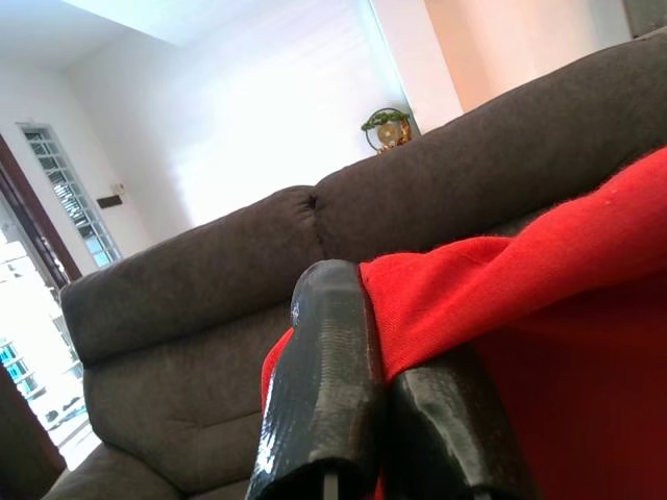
[request] At what distance from the camera does the surface at (220, 280) appear?
[reply] About 0.856 metres.
[request] At what distance from the camera does the surface at (166, 479) appear?
[reply] About 0.884 metres.
[request] At what distance from the camera does the surface at (147, 410) appear?
[reply] About 0.901 metres.
[request] At what distance from the camera does the surface at (549, 80) appear?
[reply] About 0.719 metres.
[request] At what distance from the camera does the surface at (203, 265) appear?
[reply] About 0.864 metres.
